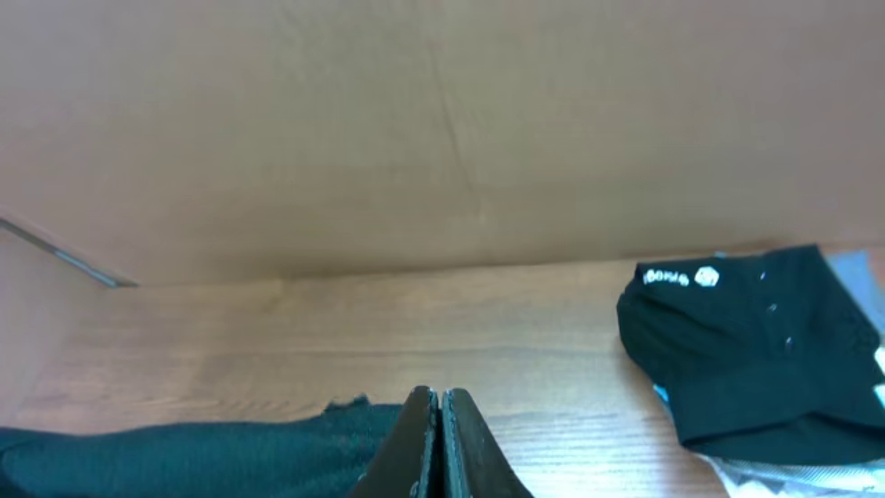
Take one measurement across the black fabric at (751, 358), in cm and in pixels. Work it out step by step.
Actual span ≈ 22.1 cm
Endpoints: (741, 257), (762, 461)
Span in the image = sqrt((762 - 741)^2 + (461 - 257)^2) = 205 px
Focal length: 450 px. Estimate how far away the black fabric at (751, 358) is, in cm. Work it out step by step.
Distance = focal length * actual span / span in the image = 450 * 22.1 / 205 = 48.5 cm
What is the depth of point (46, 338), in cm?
92.8
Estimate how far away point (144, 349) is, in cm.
89.4
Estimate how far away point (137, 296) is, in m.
1.011
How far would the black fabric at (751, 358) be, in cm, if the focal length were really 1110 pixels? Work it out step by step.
Distance = focal length * actual span / span in the image = 1110 * 22.1 / 205 = 119.7 cm
